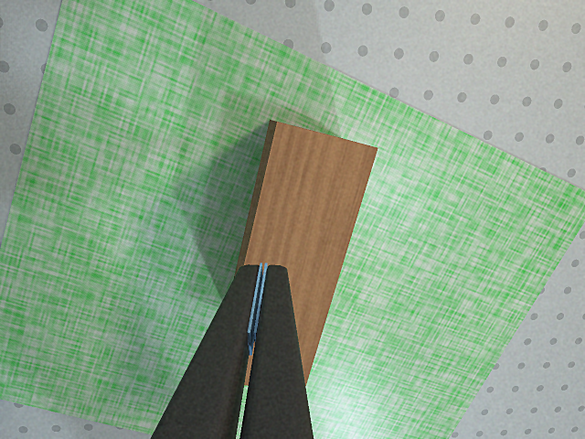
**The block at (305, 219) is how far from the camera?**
Approximately 15.3 centimetres

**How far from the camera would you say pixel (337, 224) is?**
Approximately 15.5 centimetres

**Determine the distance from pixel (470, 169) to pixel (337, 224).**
Approximately 11.6 centimetres

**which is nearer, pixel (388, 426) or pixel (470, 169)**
Pixel (470, 169)

